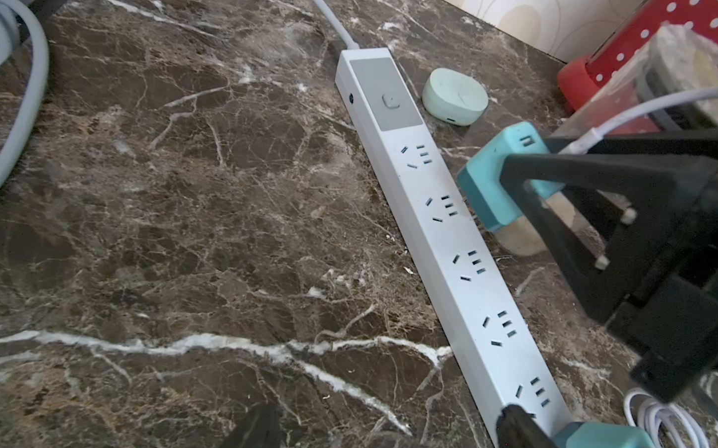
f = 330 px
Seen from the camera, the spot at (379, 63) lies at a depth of 275 mm.
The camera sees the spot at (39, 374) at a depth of 174 mm.
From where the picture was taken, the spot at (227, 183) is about 236 mm away.
